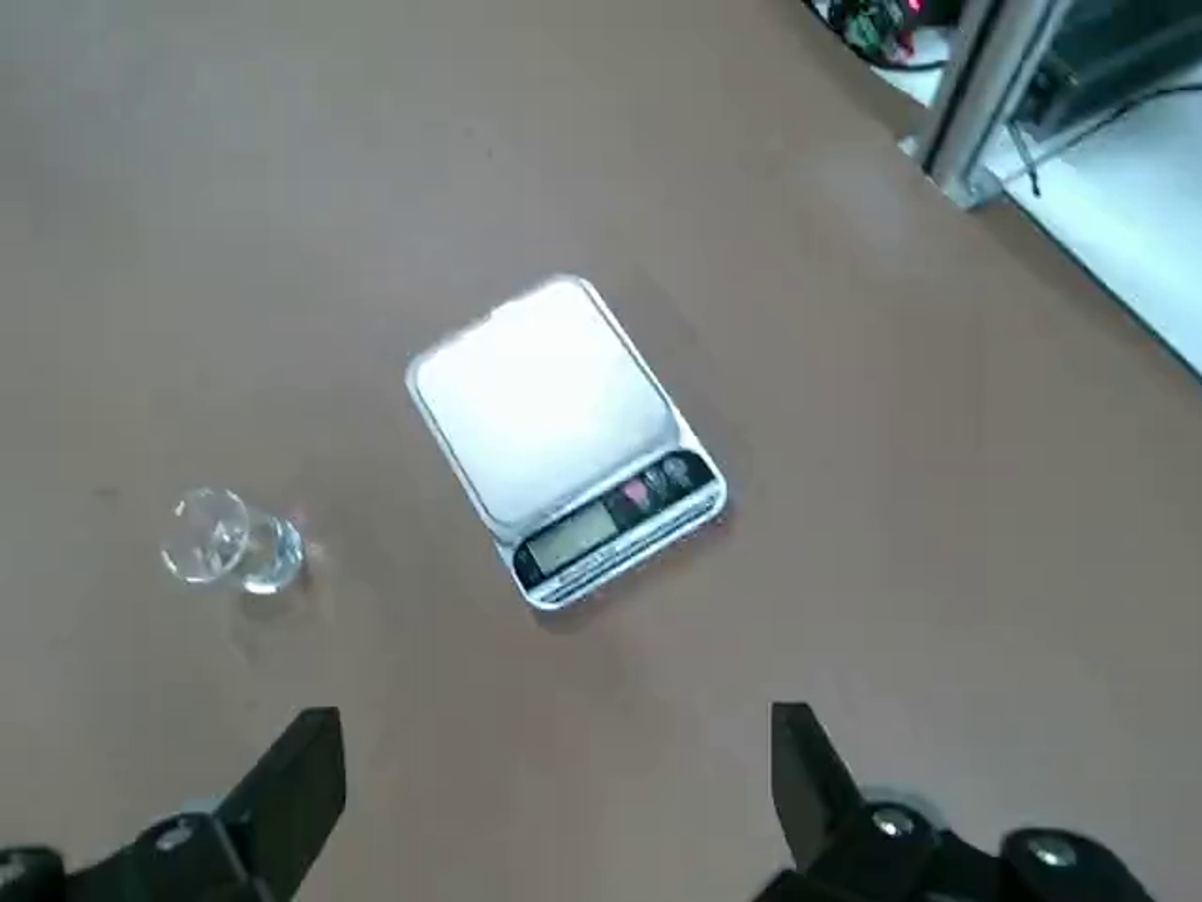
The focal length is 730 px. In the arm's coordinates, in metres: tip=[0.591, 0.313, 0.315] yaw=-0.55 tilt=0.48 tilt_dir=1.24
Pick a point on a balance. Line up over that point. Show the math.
Balance: pixel (586, 474)
Going straight down, the gripper lands at: (650, 717)
Error right in the picture ≈ -0.035 m
Error up in the picture ≈ 0.146 m
Picture right, in the arm's axes = (cos(yaw), sin(yaw)) = (cos(-0.55), sin(-0.55)) = (0.853, -0.523)
Picture up, in the arm's axes = (-sin(yaw), cos(yaw)) = (0.523, 0.853)
Move = error right * picture right + error up * picture up = -0.035 * (0.853, -0.523) + 0.146 * (0.523, 0.853) = (0.047, 0.143) m
Target = tip + move = (0.591, 0.313) + (0.047, 0.143) = (0.638, 0.456) m
Length of the move = sqrt(0.047^2 + 0.143^2) = 0.151 m
Lined up before the move (within 0.02 m)? 0.151 >= 0.02, so no
